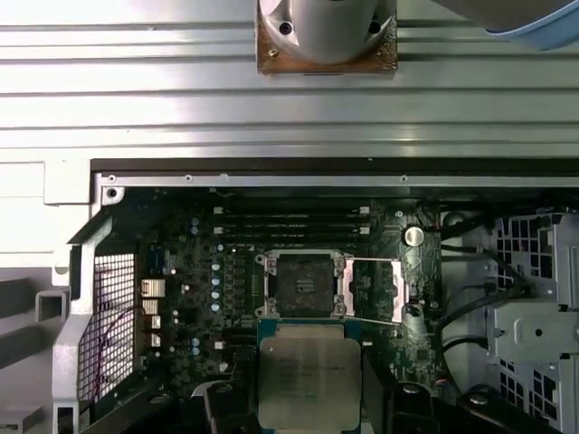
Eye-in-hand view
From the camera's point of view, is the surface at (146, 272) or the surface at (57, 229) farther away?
surface at (146, 272)

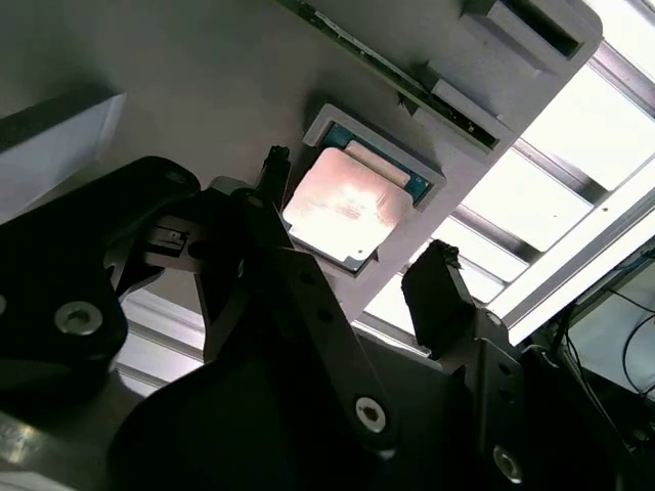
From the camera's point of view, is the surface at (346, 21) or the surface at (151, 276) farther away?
surface at (346, 21)

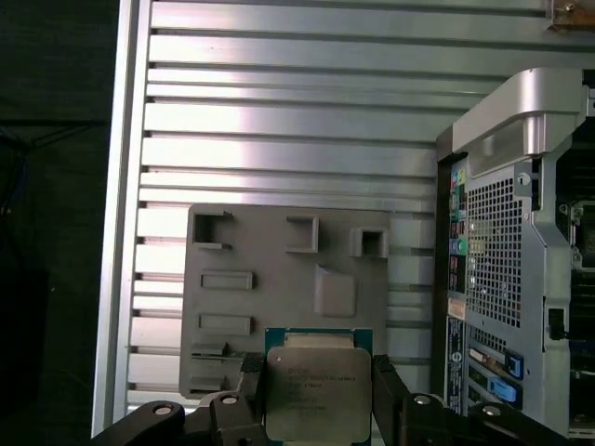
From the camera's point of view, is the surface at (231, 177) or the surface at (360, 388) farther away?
surface at (231, 177)

